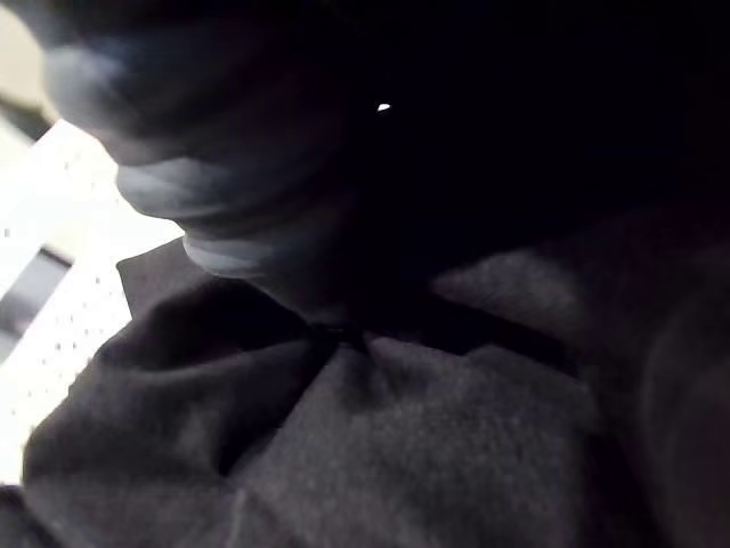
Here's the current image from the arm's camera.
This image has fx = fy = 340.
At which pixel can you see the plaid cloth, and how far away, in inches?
I can't spot any plaid cloth.

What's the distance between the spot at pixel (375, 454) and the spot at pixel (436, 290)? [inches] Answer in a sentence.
That's roughly 1.3 inches.

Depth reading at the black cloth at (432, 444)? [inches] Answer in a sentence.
I'd say 2.2 inches.

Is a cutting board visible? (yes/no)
No.

